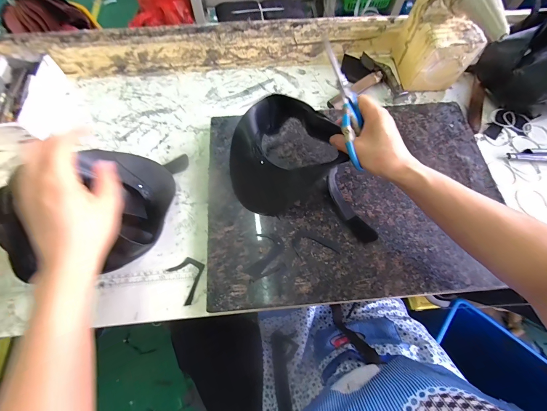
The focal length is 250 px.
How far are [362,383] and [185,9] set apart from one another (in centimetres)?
208.7

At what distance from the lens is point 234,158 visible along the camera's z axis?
16.51 inches

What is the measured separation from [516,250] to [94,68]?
843mm

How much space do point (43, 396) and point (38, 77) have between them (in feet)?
2.033

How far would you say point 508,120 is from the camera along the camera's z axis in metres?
0.523

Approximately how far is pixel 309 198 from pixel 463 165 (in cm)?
28.8

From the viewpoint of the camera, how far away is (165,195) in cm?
39.9

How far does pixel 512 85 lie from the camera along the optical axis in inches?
19.40

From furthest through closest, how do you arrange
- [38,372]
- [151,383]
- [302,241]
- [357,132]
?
1. [151,383]
2. [302,241]
3. [357,132]
4. [38,372]

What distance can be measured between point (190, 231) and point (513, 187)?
58.9 centimetres

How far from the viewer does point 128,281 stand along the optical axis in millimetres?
395

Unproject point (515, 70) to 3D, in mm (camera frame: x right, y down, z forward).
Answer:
(460, -256, 479)

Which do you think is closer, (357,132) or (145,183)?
(357,132)

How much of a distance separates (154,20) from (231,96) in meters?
1.687

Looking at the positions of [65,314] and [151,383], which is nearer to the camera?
[65,314]

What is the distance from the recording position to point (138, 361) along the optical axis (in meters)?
1.077

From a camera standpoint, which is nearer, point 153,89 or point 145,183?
point 145,183

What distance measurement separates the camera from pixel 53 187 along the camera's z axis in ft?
0.742

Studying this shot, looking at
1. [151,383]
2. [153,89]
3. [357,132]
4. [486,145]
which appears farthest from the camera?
[151,383]

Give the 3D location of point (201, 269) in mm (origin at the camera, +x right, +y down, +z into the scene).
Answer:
(-115, 102, 403)

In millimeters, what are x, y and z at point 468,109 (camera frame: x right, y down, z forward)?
(409, -200, 527)

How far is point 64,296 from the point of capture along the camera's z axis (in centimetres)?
22.4

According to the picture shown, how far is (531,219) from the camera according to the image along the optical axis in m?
0.279
